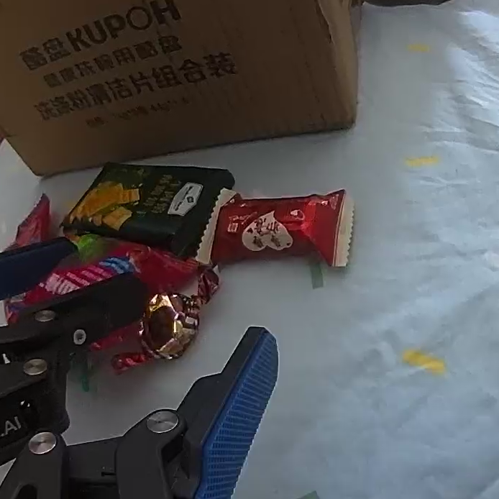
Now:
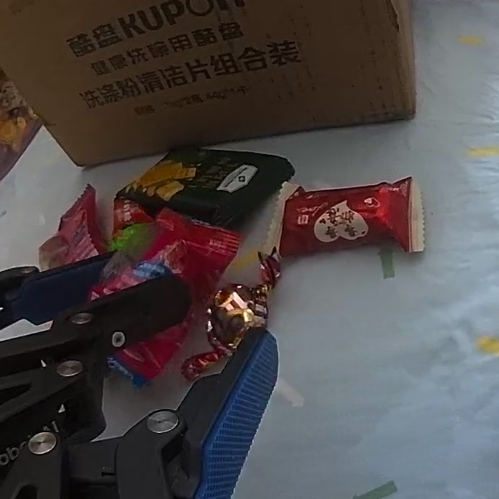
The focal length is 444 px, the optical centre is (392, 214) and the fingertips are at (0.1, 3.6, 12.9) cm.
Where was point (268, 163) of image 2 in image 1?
[212, 178]
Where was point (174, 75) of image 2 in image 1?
[119, 87]
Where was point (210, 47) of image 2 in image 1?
[151, 60]
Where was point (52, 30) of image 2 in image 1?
[7, 43]
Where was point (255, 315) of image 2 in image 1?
[183, 325]
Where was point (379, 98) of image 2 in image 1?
[316, 108]
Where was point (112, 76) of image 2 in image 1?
[63, 88]
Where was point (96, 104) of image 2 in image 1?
[50, 116]
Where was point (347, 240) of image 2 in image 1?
[274, 250]
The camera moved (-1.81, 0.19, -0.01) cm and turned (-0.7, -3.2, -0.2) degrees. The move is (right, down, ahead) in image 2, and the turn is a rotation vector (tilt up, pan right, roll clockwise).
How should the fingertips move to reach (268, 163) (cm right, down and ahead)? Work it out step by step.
Same point in image 1: (212, 178)
Lens distortion: too large to triangulate
Depth by eye ≈ 20.1 cm
Right of the camera ≈ -5.8 cm
Down from the camera ≈ -2.4 cm
Offset = (right, down, depth) - fingertips = (-5.8, -2.4, 20.1) - (0.1, 3.6, 12.9) = (-5.9, -6.0, 7.2) cm
Is that point where the fingertips would close? no
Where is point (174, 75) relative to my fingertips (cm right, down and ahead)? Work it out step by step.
Same point in image 1: (119, 87)
Lens distortion: too large to triangulate
Depth by eye ≈ 19.0 cm
Right of the camera ≈ -10.6 cm
Down from the camera ≈ -6.8 cm
Offset = (right, down, depth) - fingertips = (-10.6, -6.8, 19.0) - (0.1, 3.6, 12.9) = (-10.7, -10.4, 6.1) cm
Is that point where the fingertips would close? no
